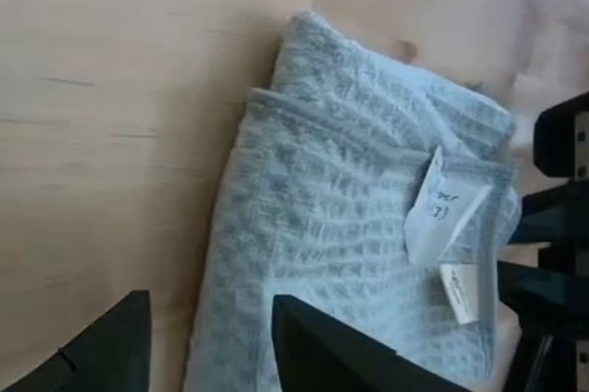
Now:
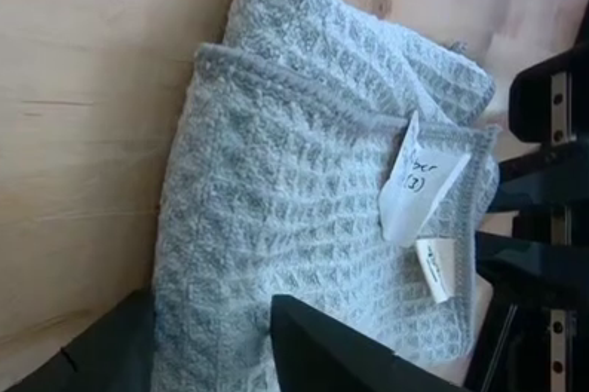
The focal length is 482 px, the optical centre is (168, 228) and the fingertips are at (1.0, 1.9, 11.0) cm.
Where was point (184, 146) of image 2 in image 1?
[236, 172]
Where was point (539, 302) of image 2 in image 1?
[564, 332]
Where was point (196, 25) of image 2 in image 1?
[249, 74]
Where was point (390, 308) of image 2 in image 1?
[416, 327]
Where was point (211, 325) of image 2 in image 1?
[253, 325]
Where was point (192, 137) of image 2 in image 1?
[243, 165]
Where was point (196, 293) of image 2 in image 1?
[241, 296]
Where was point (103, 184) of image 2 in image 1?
[166, 203]
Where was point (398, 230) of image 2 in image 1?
[422, 254]
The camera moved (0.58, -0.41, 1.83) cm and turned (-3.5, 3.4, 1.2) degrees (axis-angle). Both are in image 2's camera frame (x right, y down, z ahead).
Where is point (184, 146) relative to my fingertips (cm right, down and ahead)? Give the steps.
Same point in image 1: (236, 172)
Lens distortion: small
Without the rotation = (236, 172) rotated by (3.5, -3.4, -1.2) degrees = (206, 141)
Parallax in x = 206 - 184 = 22 px
Pixels from centre = 206 - 168 = 38 px
Depth = (focal length × move right - pixels from centre × move ahead) / parallax = (482 × 0.58 - 38 × 1.83) / 22 = (279.56 - 69.54) / 22 = 210.02 / 22 = 9.5 cm
Right of the camera = (x - centre x) × depth / focal length = (184 - 168) × 9.5 / 482 = 0.3 cm
Down from the camera = (y - centre y) × depth / focal length = (146 - 228) × 9.5 / 482 = -1.6 cm
Offset = (right, down, depth) - fingertips = (0.3, -1.6, 9.5) - (1.0, 1.9, 11.0) = (-0.7, -3.5, -1.5) cm
If I closed now, would that point be between the fingertips? no
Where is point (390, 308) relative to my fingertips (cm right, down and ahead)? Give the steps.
Same point in image 1: (416, 327)
Lens distortion: small
Without the rotation = (416, 327) rotated by (3.5, -3.4, -1.2) degrees = (380, 290)
Parallax in y = 290 - 308 = -18 px
Pixels from centre = 290 - 228 = 62 px
Depth = (focal length × move down - pixels from centre × move ahead) / parallax = (482 × (-0.41) - 62 × 1.83) / (-18) = (-197.62 - 113.46) / (-18) = -311.08 / (-18) = 17.3 cm
Right of the camera = (x - centre x) × depth / focal length = (390 - 168) × 17.3 / 482 = 8.0 cm
Down from the camera = (y - centre y) × depth / focal length = (308 - 228) × 17.3 / 482 = 2.9 cm
Offset = (right, down, depth) - fingertips = (8.0, 2.9, 17.3) - (1.0, 1.9, 11.0) = (7.0, 1.0, 6.3) cm
If I closed now, would that point be between the fingertips? no
